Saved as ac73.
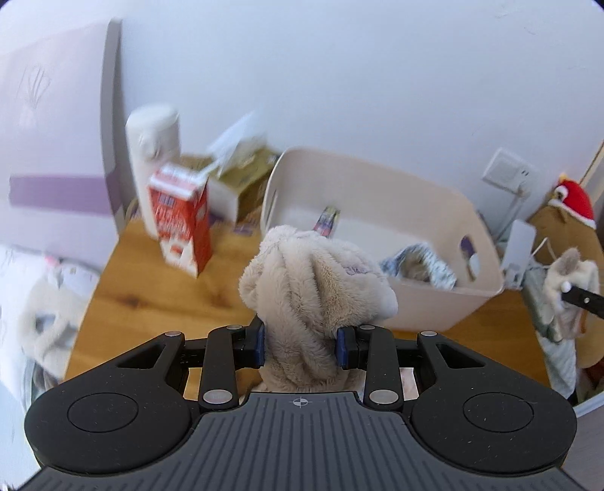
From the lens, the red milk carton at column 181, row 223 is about 28 centimeters away.
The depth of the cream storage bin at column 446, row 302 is 29 centimeters.
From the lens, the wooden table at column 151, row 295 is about 31 centimeters away.
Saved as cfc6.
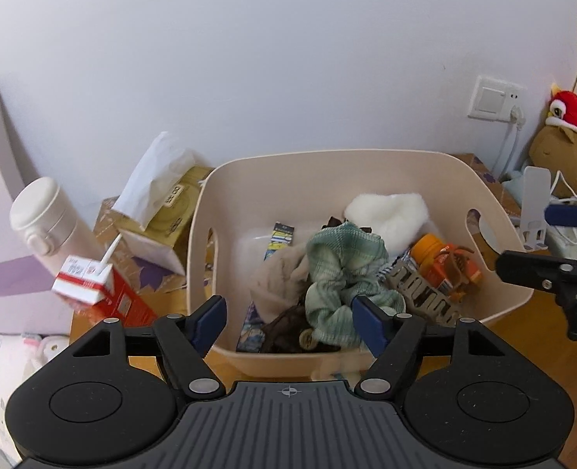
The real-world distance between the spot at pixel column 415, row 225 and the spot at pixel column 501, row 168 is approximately 50 centimeters.
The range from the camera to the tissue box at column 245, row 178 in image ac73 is 40 centimeters.
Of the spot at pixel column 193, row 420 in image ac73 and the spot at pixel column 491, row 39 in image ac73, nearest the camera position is the spot at pixel column 193, row 420 in image ac73.
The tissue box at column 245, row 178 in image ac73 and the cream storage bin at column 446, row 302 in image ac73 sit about 32 centimeters from each other.
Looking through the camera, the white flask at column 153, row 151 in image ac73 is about 29 centimeters away.
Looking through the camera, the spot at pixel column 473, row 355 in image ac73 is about 7 centimeters away.
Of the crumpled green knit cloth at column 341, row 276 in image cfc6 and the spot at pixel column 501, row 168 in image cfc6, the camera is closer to the crumpled green knit cloth at column 341, row 276 in image cfc6.
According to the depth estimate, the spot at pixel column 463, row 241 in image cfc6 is 31 centimeters from the camera.
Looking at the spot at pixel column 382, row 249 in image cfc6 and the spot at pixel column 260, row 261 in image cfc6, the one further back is the spot at pixel column 260, row 261 in image cfc6.
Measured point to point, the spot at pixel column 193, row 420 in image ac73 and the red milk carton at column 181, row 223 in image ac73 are 26 centimeters apart.
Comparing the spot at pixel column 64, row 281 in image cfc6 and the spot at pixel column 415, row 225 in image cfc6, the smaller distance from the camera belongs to the spot at pixel column 64, row 281 in image cfc6.
